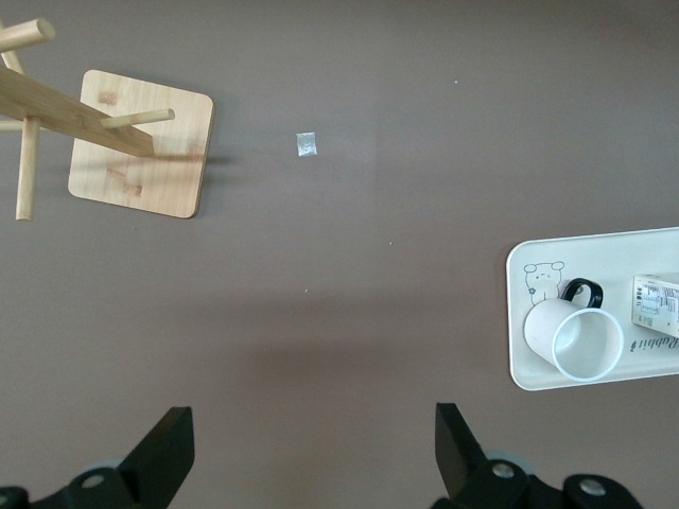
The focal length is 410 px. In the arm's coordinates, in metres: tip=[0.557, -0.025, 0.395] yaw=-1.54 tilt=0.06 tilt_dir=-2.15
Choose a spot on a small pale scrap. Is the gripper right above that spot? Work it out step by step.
Small pale scrap: pixel (305, 138)
Where the gripper would land: (319, 268)
Gap right in the image ≈ -0.016 m
Gap up in the image ≈ 0.173 m
Image right, in the arm's axes = (cos(yaw), sin(yaw)) = (cos(-1.54), sin(-1.54)) = (0.031, -1.000)
Image up, in the arm's axes = (-sin(yaw), cos(yaw)) = (1.000, 0.031)
Move = gap right * image right + gap up * image up = -0.016 * (0.031, -1.000) + 0.173 * (1.000, 0.031) = (0.173, 0.021) m
Goal = tip + move = (0.557, -0.025) + (0.173, 0.021) = (0.730, -0.004) m
Distance to move = sqrt(0.173^2 + 0.021^2) = 0.174 m
Lined up (within 0.02 m)? 0.174 >= 0.02, so no
